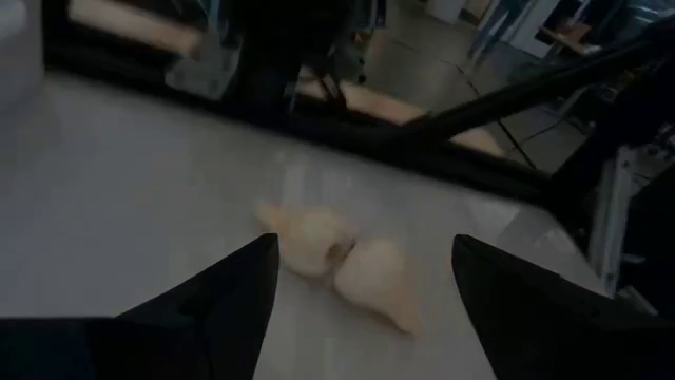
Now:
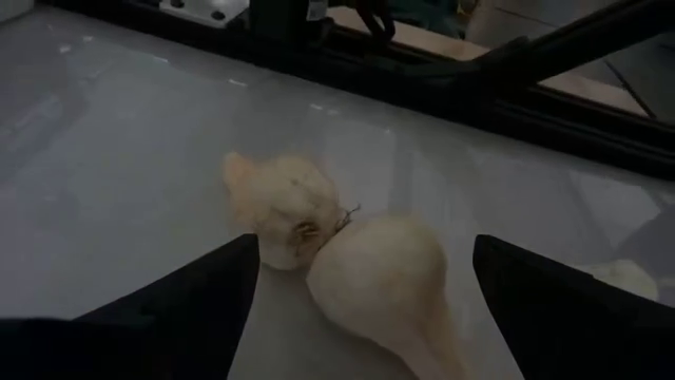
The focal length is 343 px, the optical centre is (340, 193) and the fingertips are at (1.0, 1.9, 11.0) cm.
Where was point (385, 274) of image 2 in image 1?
[387, 271]
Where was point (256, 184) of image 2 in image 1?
[303, 227]
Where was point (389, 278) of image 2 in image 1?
[390, 273]
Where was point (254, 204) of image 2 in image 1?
[306, 238]
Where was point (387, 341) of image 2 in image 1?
[388, 308]
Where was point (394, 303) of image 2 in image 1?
[393, 286]
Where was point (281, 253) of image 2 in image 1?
[321, 267]
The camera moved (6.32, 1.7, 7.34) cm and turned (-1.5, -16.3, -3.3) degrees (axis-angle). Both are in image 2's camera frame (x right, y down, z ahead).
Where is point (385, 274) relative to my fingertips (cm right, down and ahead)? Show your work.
Match in image 1: (387, 271)
Lens distortion: small
Corrected for the turn = (387, 271) rotated by (1.5, 16.3, 3.3) degrees = (488, 273)
Parallax in x = 488 - 385 = 103 px
Pixels from centre = 488 - 340 = 148 px
Depth = (focal length * move right - pixels from centre * move ahead) / parallax = (343 * 6.32 - 148 * 7.34) / 103 = (2167.76 - 1086.32) / 103 = 1081.44 / 103 = 10.5 cm
Right of the camera = (x - centre x) * depth / focal length = (385 - 340) * 10.5 / 343 = 1.4 cm
Down from the camera = (y - centre y) * depth / focal length = (274 - 193) * 10.5 / 343 = 2.5 cm
From the fingertips = (right, down, depth) - fingertips = (1.4, 2.5, 10.5) - (1.0, 1.9, 11.0) = (0.4, 0.6, -0.5) cm
Between the fingers? yes
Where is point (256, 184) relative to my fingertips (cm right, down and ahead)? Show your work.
Match in image 1: (303, 227)
Lens distortion: small
Corrected for the turn = (303, 227) rotated by (1.5, 16.3, 3.3) degrees = (400, 219)
Parallax in x = 400 - 256 = 144 px
Pixels from centre = 400 - 340 = 60 px
Depth = (focal length * move right - pixels from centre * move ahead) / parallax = (343 * 6.32 - 60 * 7.34) / 144 = (2167.76 - 440.4) / 144 = 1727.36 / 144 = 12.0 cm
Right of the camera = (x - centre x) * depth / focal length = (256 - 340) * 12.0 / 343 = -2.9 cm
Down from the camera = (y - centre y) * depth / focal length = (184 - 193) * 12.0 / 343 = -0.3 cm
From the fingertips = (right, down, depth) - fingertips = (-2.9, -0.3, 12.0) - (1.0, 1.9, 11.0) = (-3.9, -2.2, 1.0) cm
Between the fingers? no
